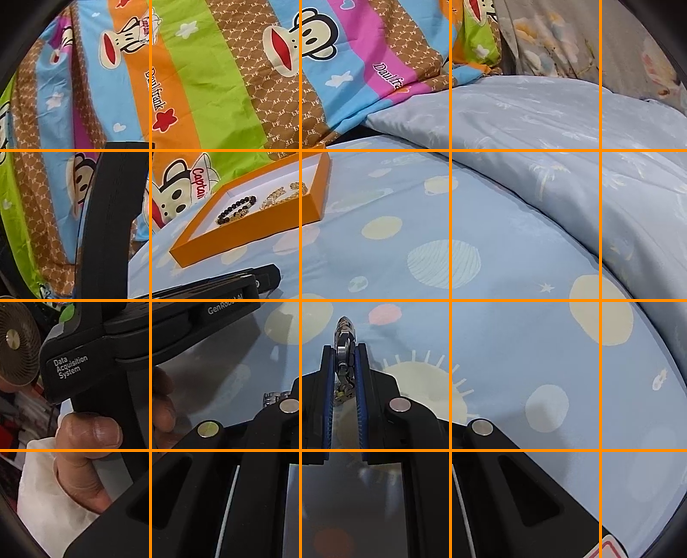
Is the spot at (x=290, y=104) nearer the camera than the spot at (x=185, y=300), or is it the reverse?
spot at (x=185, y=300)
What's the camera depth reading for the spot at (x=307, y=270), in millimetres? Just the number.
211
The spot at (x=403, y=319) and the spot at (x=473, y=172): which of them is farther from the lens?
spot at (x=473, y=172)
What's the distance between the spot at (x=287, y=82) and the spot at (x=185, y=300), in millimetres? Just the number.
619
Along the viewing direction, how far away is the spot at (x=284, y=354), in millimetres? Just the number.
161
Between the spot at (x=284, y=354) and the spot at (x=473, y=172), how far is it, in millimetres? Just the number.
254
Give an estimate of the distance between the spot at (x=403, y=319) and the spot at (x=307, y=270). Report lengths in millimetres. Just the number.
94
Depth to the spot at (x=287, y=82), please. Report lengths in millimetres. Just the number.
473
